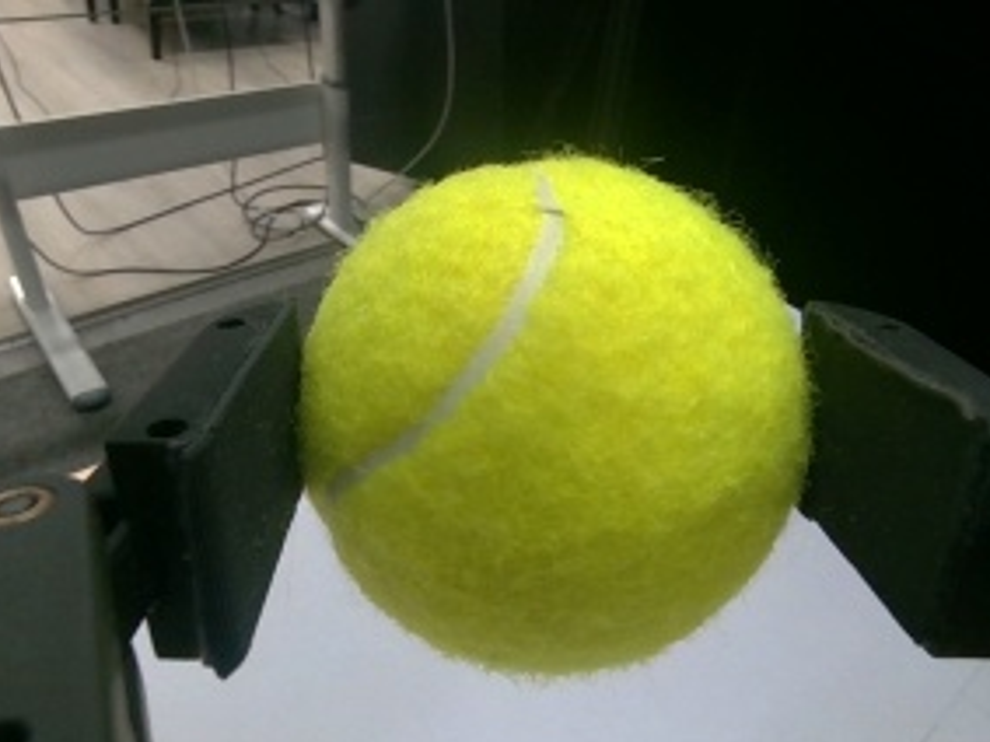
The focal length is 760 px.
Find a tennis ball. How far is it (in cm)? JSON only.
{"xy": [554, 393], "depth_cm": 8.3}
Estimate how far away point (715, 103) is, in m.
1.397
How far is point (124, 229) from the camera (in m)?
2.043
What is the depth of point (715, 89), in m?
1.383
